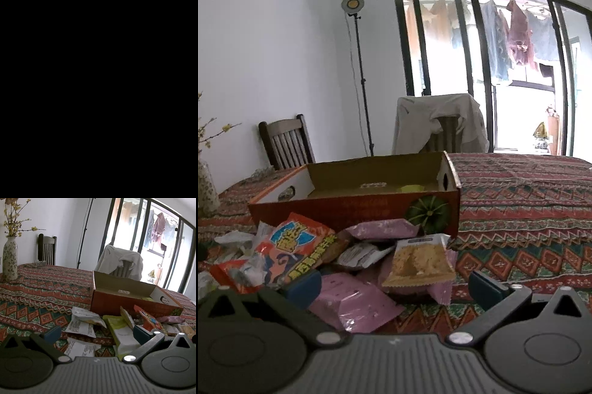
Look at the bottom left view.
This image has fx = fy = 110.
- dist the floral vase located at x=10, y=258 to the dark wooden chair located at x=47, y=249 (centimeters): 64.8
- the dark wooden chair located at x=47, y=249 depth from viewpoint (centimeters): 90.8
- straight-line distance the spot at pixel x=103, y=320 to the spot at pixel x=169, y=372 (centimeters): 21.4
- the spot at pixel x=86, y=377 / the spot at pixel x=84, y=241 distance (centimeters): 204.4
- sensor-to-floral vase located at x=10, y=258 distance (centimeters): 33.5
